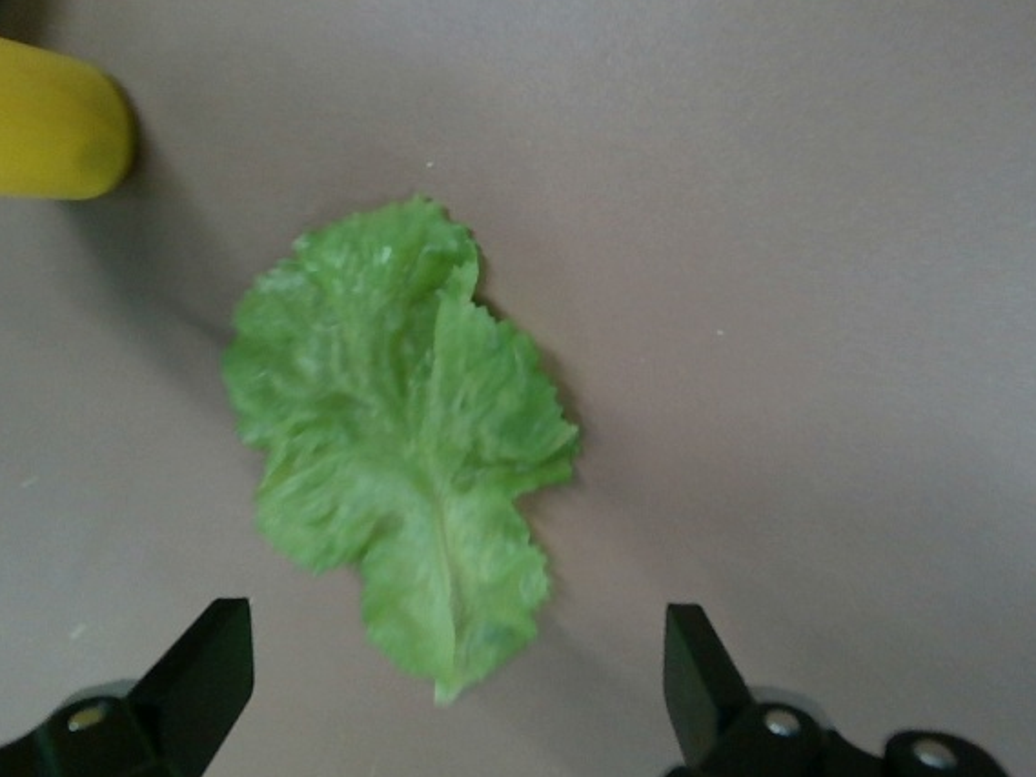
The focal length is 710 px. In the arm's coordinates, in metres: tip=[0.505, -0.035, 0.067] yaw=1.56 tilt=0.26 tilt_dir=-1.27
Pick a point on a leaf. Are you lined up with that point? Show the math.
Leaf: pixel (397, 432)
Spot straight below the gripper: (528, 503)
Gap right in the image ≈ -0.039 m
Gap up in the image ≈ 0.026 m
Image right, in the arm's axes = (cos(yaw), sin(yaw)) = (cos(1.56), sin(1.56)) = (0.011, 1.000)
Image up, in the arm's axes = (-sin(yaw), cos(yaw)) = (-1.000, 0.011)
Move = gap right × image right + gap up × image up = -0.039 × (0.011, 1.000) + 0.026 × (-1.000, 0.011) = (-0.026, -0.039) m
New position = tip + move = (0.505, -0.035) + (-0.026, -0.039) = (0.479, -0.074) m
Distance to move = √((-0.026)² + (-0.039)²) = 0.047 m
Lined up (within 0.02 m)? 0.047 ≥ 0.02, so no
